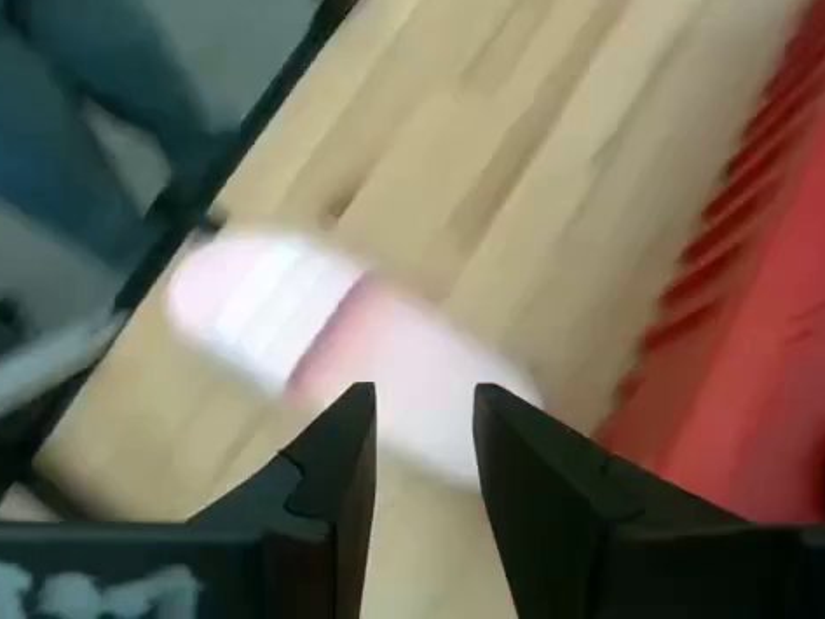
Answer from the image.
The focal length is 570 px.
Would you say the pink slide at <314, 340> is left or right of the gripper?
Left

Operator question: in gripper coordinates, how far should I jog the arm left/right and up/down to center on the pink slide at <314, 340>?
Left: 4.2 centimetres; down: 7.4 centimetres

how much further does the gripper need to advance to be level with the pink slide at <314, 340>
19.9 centimetres

